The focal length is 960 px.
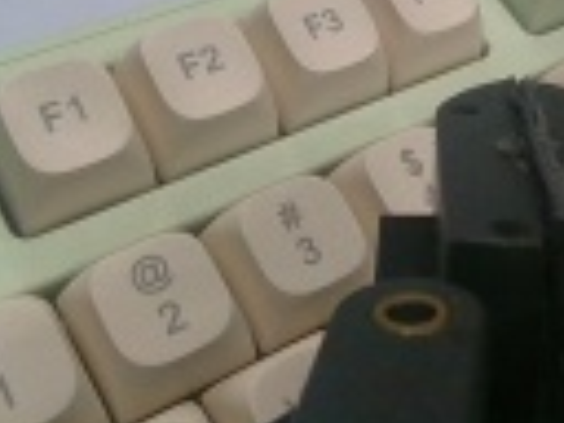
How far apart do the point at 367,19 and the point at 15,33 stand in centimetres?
7.3

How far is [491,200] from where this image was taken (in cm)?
8.1

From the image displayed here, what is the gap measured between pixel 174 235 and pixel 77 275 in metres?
0.01

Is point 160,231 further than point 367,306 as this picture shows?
Yes

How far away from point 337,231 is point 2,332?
0.04 m

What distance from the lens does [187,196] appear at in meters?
0.13

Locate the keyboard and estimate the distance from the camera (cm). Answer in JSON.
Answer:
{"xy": [209, 50], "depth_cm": 12.8}

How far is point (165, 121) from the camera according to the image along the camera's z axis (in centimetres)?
12.5

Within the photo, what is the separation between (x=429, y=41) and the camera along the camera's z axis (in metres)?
0.14

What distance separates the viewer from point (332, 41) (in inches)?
5.27

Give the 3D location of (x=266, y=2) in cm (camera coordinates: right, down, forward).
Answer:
(-0.2, -2.9, 13.4)

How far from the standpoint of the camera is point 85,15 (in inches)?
7.18

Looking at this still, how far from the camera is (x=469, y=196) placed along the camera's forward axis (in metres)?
0.08

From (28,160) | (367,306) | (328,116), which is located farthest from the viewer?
(328,116)

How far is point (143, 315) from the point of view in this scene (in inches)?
4.38

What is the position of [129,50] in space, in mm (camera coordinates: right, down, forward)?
(-19, -21, 128)

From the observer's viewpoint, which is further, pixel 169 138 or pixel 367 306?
pixel 169 138
